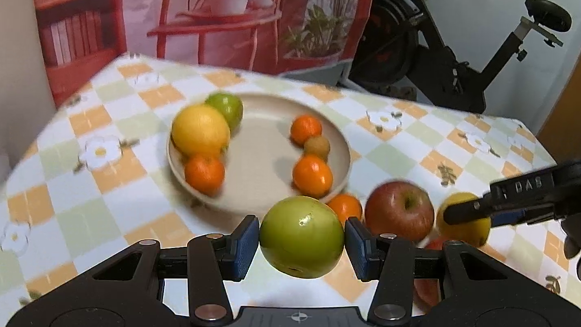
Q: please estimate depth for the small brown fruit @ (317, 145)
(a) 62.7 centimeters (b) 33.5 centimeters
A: b
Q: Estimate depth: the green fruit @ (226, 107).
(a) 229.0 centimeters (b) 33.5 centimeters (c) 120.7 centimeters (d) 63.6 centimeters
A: b
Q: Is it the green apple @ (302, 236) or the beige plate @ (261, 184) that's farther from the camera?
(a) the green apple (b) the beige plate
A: b
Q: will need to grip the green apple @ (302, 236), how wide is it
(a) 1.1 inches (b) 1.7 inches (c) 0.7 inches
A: b
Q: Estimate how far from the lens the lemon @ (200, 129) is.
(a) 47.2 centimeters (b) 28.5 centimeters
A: b
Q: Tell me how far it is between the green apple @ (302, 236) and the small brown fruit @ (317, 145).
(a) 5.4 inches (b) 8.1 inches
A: b
